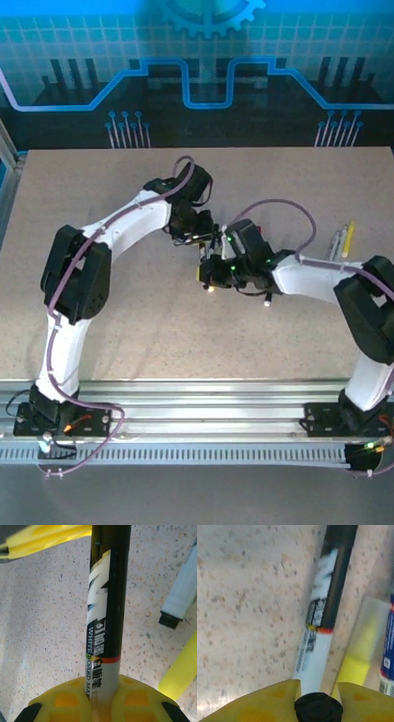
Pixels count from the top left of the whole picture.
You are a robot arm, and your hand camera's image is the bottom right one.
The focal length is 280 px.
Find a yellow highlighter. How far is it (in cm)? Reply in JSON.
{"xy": [362, 645], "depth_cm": 15.4}
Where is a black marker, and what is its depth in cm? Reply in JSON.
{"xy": [334, 566], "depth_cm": 13.4}
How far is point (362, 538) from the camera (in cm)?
15.2
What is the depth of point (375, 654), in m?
0.172
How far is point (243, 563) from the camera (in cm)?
13.5
